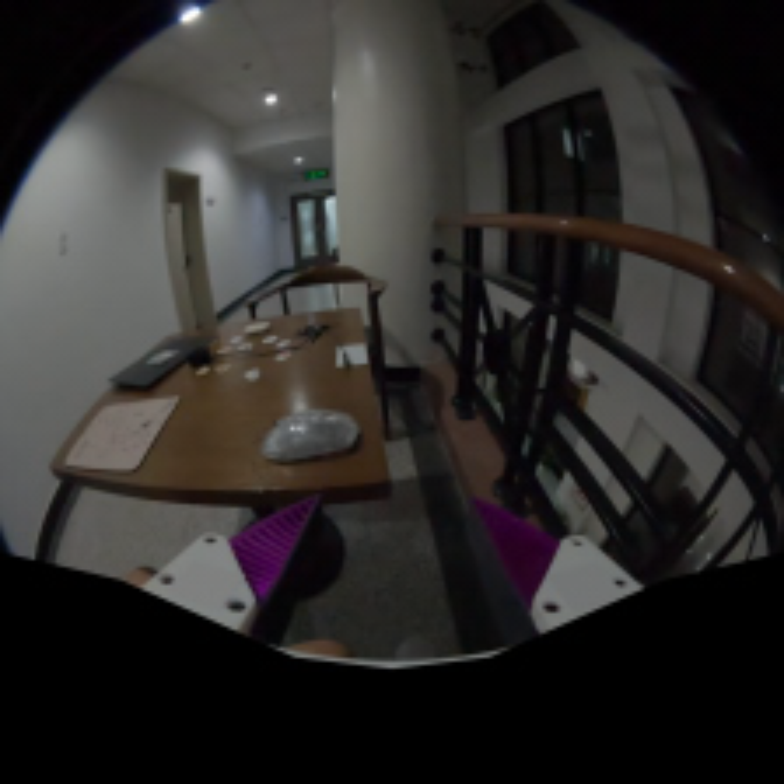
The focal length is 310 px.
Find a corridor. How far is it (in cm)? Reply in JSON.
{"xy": [264, 194], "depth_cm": 488.4}
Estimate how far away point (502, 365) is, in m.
0.99
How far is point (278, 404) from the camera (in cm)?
46.8
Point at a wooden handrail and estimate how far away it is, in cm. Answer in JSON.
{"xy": [589, 229], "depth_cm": 38.1}
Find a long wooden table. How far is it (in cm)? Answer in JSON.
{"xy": [218, 421], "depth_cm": 42.7}
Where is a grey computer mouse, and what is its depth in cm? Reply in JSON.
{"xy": [313, 432], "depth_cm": 37.6}
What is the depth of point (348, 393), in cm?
48.9
